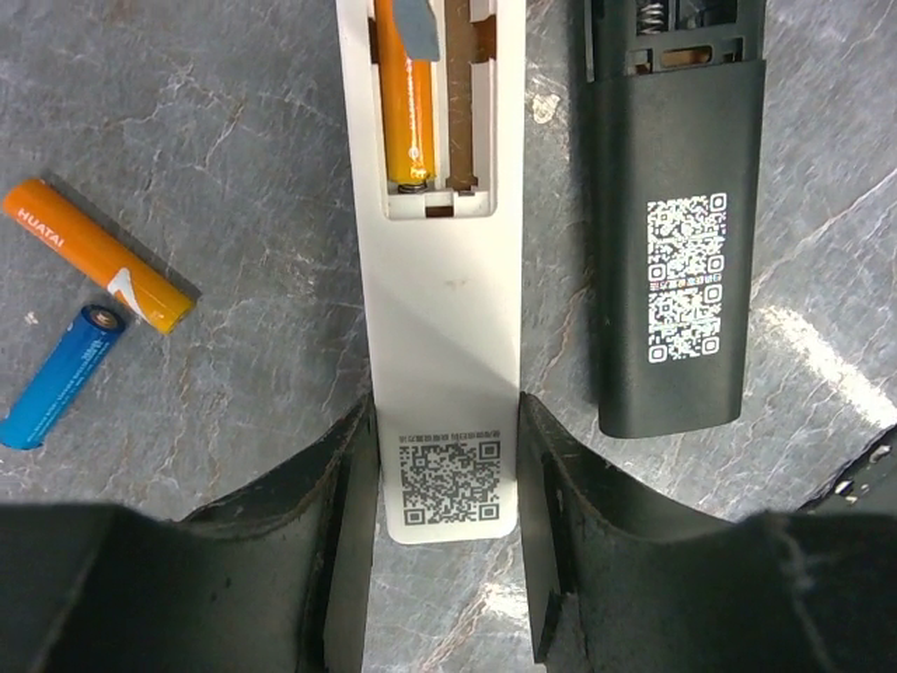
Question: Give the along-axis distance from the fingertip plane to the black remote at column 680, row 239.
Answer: 18 mm more.

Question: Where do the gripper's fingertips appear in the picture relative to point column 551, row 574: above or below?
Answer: The gripper's fingertips appear above point column 551, row 574 in the picture.

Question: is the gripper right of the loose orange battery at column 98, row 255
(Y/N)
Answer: Y

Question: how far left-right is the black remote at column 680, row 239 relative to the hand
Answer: Around 54 mm right.

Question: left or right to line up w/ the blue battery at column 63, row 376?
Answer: I'd say left.

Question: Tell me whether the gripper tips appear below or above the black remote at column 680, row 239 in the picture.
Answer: In the picture, the gripper tips are below the black remote at column 680, row 239.

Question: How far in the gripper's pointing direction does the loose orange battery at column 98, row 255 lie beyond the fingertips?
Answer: About 13 mm, forward only.

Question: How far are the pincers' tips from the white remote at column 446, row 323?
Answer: The gap is 34 mm.

